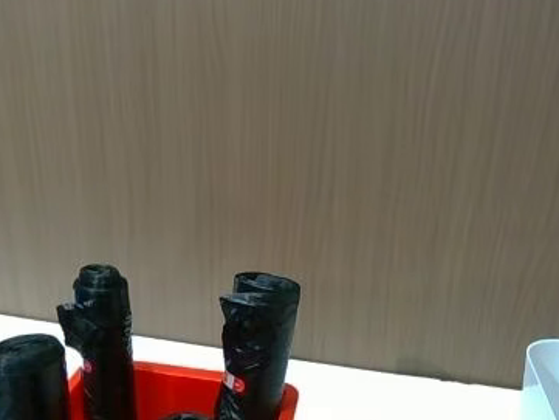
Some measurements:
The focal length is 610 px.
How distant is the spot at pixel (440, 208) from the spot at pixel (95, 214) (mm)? About 347 mm
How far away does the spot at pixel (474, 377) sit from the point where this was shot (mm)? About 606 mm
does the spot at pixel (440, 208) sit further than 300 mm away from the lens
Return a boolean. True
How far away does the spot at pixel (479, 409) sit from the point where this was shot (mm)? About 565 mm
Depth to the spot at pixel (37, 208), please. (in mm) About 651 mm
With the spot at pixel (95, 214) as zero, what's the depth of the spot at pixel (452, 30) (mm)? About -114 mm
